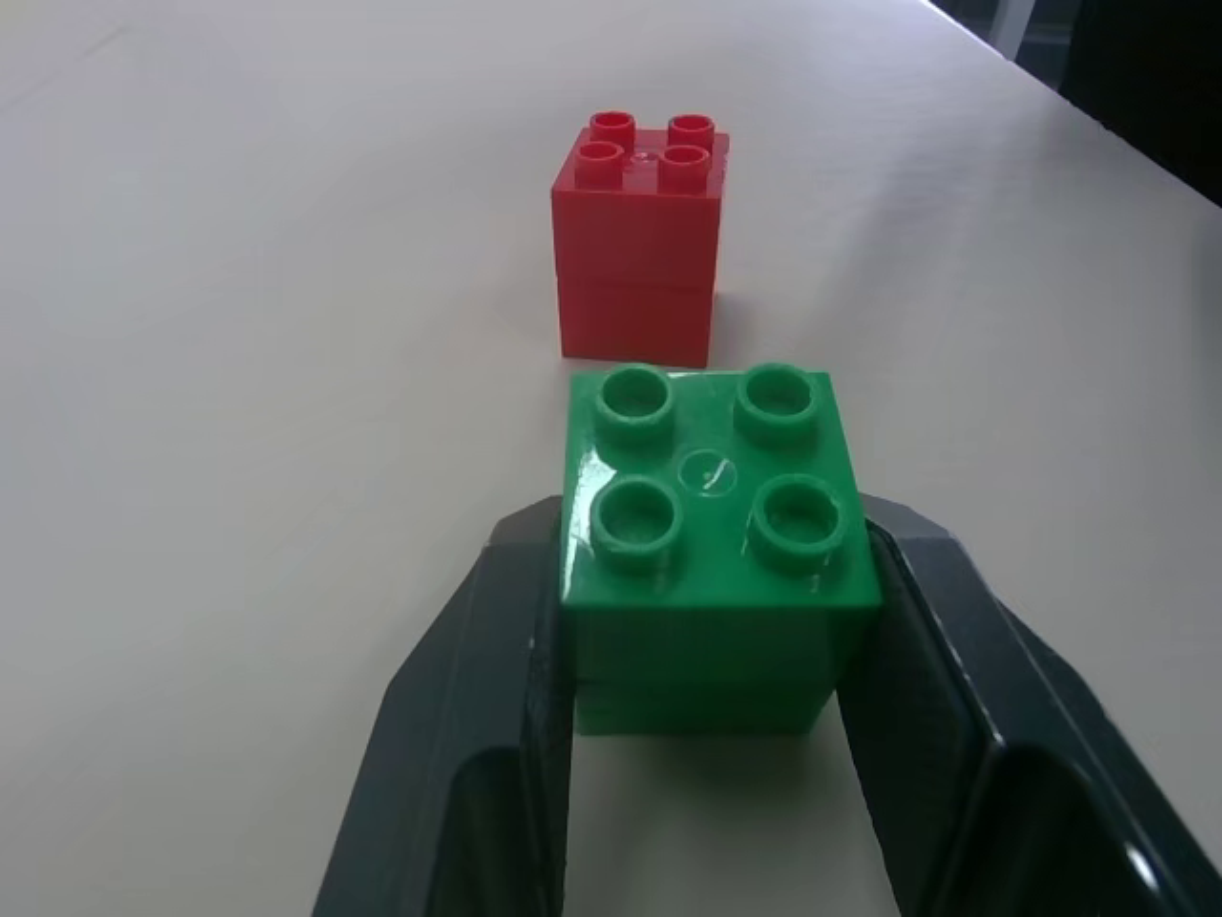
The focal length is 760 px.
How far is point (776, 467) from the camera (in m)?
0.08
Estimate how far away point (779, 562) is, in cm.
7.2
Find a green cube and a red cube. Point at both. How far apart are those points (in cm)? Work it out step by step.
Green cube: at (713, 526), depth ≈ 7.7 cm
Red cube: at (638, 241), depth ≈ 14.3 cm
Difference across the image ≈ 4.9 cm
Depth difference = 14.3 - 7.7 = 6.6 cm
Distance = sqrt(difference across the image^2 + depth difference^2) = sqrt(4.9^2 + 6.6^2) = 8.2 cm
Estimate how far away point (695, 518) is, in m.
0.08
